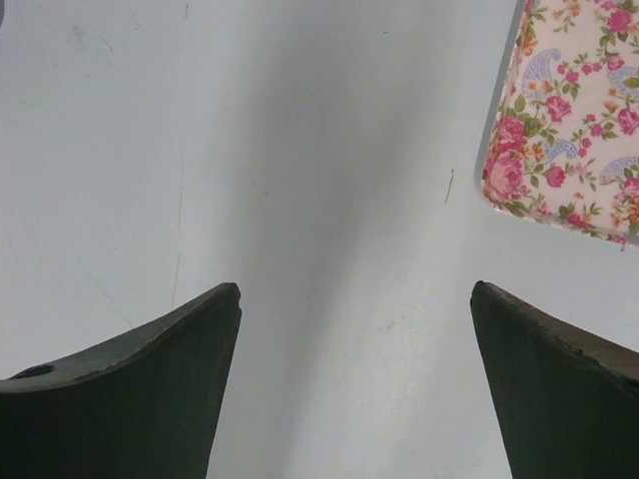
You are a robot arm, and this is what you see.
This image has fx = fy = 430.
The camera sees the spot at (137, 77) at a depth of 34 centimetres.
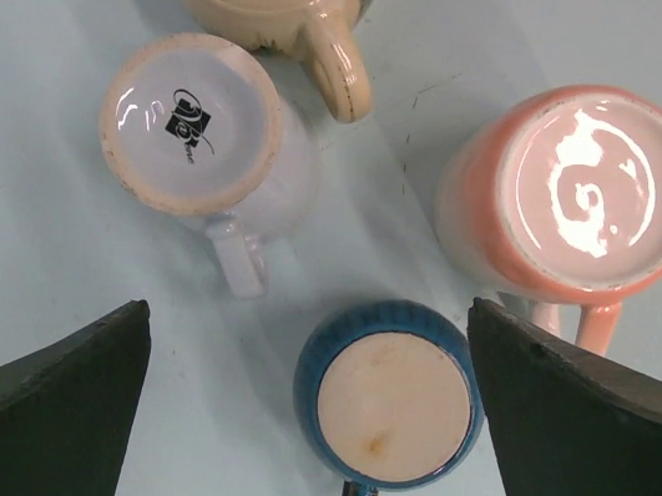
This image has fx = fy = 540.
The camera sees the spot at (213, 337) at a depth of 28 centimetres.
